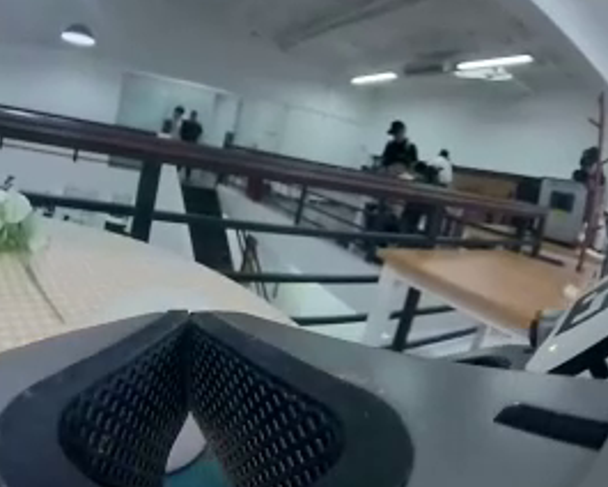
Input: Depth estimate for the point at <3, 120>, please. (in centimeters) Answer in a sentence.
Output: The camera is separated from the point at <3, 120> by 63.2 cm.
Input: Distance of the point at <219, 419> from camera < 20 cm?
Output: Yes.
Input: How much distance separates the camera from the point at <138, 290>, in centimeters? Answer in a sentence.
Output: By my estimate, the point at <138, 290> is 53.2 cm from the camera.
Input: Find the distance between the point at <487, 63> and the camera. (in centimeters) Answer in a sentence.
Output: In this image, the depth of the point at <487, 63> is roughly 467.2 cm.
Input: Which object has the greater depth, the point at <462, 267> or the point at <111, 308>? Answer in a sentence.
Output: In this photo, of the point at <462, 267> and the point at <111, 308>, the more distant one is the point at <462, 267>.
